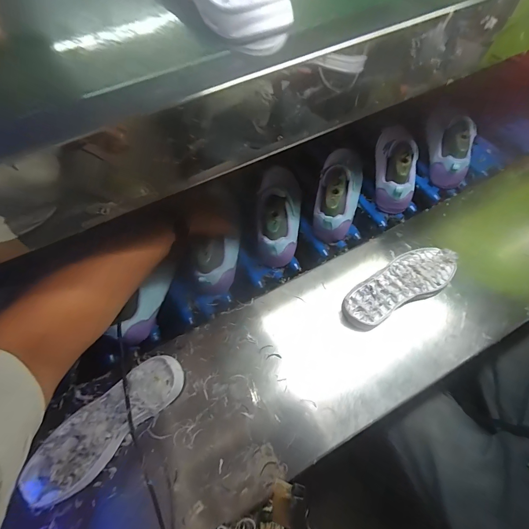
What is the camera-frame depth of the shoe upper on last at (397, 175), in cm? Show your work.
Opposite edges: (396, 125), (396, 214)
Real size across the line of sight ≈ 17.4 cm
Apparent size = 214 - 125 = 89 px
Focal length ≈ 310 px
Depth = focal length × real size / apparent size = 310 × 17.4 / 89 = 60.6 cm
